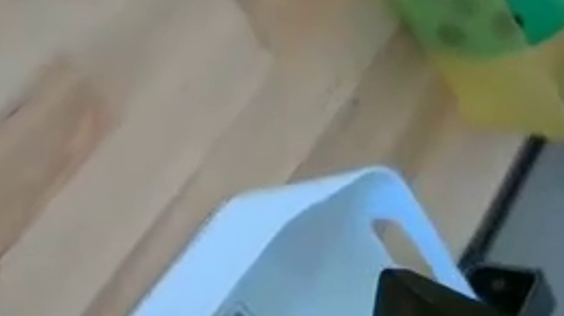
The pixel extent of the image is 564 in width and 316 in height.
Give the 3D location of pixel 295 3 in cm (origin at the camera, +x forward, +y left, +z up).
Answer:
(38.5, -0.6, 8.3)

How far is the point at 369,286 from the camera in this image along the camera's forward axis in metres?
0.36

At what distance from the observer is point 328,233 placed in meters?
0.34

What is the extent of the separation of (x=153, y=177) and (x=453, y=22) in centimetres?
20.4

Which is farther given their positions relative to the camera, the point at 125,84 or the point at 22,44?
the point at 125,84

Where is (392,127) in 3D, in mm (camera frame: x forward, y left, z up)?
(435, -62, 17)

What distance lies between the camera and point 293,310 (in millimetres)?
349

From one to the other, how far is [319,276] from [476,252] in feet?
0.55

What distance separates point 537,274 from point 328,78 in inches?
6.44

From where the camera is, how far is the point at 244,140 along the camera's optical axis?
357 millimetres

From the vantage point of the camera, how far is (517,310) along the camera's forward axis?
422mm

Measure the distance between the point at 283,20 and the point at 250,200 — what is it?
0.10 meters

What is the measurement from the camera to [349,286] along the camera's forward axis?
1.182ft

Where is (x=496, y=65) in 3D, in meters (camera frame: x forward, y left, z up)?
(0.432, -0.118, 0.052)

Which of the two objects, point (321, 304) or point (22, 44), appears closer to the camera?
point (22, 44)

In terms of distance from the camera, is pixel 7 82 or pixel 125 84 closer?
pixel 7 82

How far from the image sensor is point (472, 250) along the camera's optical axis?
483mm

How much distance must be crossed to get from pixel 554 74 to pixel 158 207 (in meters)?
0.29

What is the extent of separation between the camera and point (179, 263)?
1.044 feet

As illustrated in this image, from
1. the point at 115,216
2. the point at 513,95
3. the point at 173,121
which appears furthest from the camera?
the point at 513,95

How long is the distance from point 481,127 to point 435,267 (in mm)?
174

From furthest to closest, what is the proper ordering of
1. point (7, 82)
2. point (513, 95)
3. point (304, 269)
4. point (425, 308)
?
1. point (513, 95)
2. point (304, 269)
3. point (7, 82)
4. point (425, 308)

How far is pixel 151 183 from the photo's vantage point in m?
0.32
